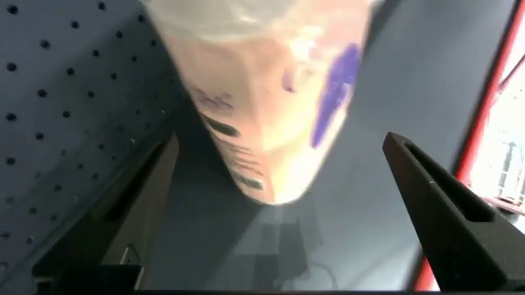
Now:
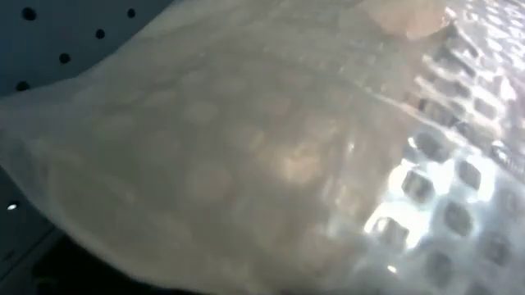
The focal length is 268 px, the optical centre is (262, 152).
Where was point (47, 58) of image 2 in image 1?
out of view
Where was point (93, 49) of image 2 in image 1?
out of view
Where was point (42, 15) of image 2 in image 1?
out of view
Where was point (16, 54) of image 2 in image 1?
out of view
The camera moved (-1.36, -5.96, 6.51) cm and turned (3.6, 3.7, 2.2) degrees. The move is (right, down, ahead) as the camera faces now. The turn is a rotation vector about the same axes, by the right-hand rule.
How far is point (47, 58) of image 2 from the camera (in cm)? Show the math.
In image 1: out of view, so can't triangulate
Estimated depth ~ 14.7 cm
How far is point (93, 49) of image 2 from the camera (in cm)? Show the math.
In image 1: out of view, so can't triangulate
Estimated depth ~ 16.7 cm
